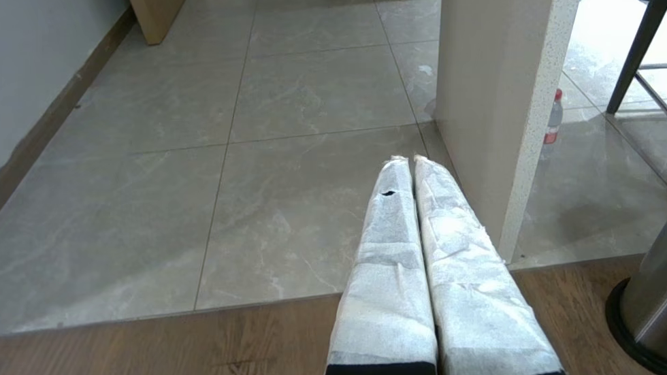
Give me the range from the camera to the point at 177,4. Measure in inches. About 91.2 inches from the camera.
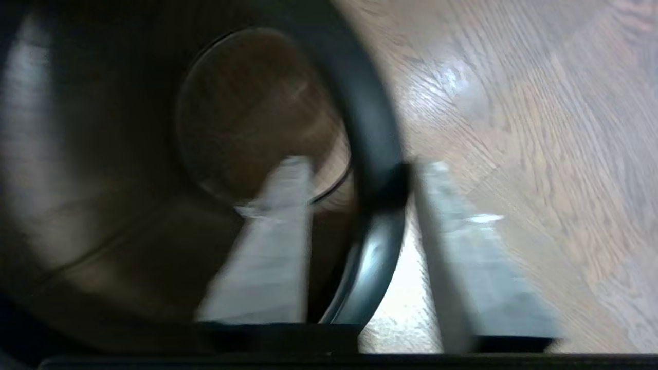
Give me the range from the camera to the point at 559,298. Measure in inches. About 23.5 inches from the camera.
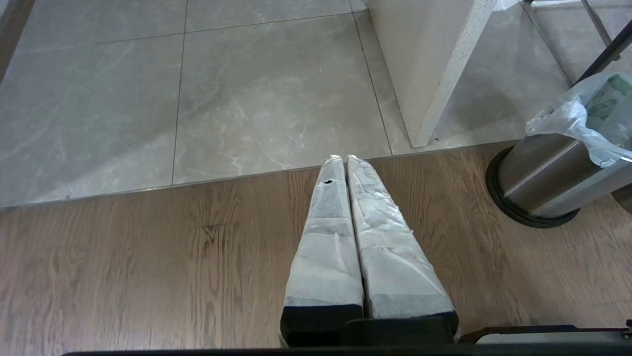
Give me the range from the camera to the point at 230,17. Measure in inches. About 46.1 inches from the camera.
